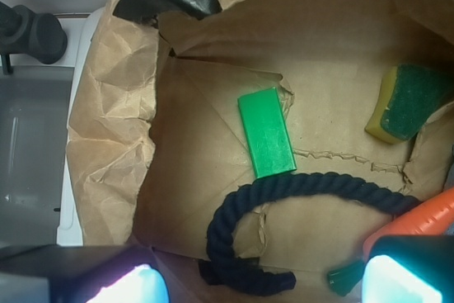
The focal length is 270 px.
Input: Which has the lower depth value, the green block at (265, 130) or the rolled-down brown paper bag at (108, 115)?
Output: the rolled-down brown paper bag
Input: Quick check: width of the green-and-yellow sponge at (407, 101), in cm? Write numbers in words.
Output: six centimetres
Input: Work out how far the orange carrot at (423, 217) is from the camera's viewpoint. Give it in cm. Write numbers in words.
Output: seventeen centimetres
